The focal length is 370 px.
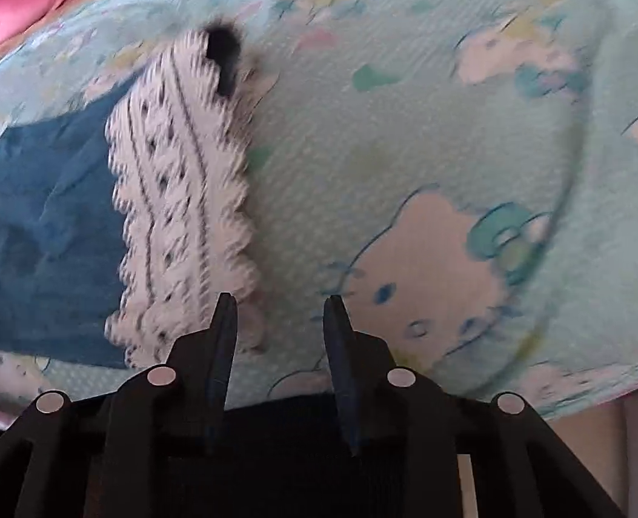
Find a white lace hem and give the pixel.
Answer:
[180,203]

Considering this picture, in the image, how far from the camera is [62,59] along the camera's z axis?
360mm

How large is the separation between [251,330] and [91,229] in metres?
0.115

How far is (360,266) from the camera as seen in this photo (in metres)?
0.152

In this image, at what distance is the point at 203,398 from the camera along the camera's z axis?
0.248ft

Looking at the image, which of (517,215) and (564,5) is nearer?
(517,215)

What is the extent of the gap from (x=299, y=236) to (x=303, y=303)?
0.029m

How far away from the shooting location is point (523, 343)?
0.447 feet

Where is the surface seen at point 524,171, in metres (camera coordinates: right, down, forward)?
(0.095, -0.037, 0.149)

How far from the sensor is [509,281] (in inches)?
5.42

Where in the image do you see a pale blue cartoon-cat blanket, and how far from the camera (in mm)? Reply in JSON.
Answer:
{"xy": [495, 107], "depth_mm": 165}

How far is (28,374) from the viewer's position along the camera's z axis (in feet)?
0.616

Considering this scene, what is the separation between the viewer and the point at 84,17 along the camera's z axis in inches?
16.16

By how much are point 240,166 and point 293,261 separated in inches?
1.91

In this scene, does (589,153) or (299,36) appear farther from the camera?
(299,36)

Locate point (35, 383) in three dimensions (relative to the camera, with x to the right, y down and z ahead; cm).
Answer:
(-18.6, 9.2, 18.8)

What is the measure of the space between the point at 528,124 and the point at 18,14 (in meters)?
1.036

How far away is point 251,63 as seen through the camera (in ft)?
0.744
